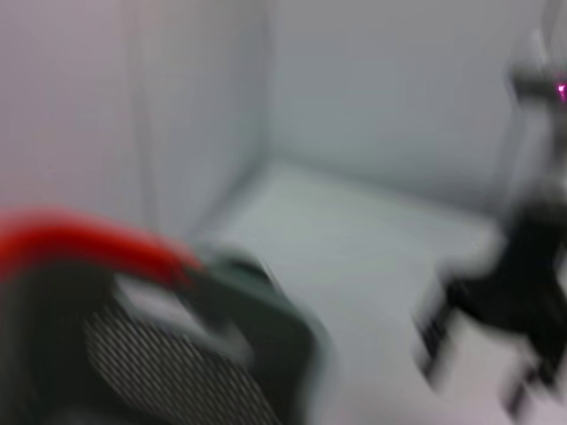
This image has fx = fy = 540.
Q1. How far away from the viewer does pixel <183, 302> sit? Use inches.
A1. 16.2 inches

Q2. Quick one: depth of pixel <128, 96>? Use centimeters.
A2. 48.7 centimeters

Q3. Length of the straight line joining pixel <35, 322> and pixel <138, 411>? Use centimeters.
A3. 12.7 centimeters

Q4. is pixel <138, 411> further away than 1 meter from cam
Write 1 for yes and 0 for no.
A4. 0

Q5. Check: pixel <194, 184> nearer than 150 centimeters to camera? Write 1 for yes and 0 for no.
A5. 1

